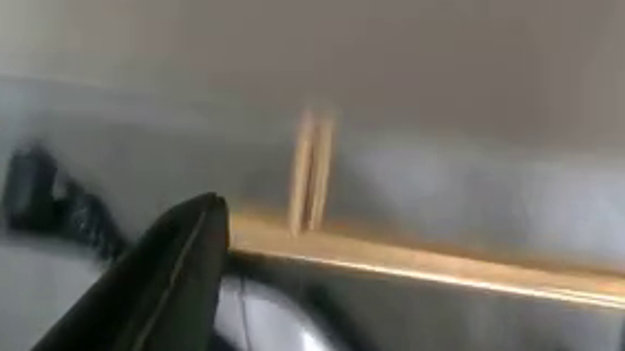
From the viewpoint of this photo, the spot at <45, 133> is 0.703 m away.
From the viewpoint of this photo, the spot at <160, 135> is 0.673 m away.
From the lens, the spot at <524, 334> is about 0.624 m away.
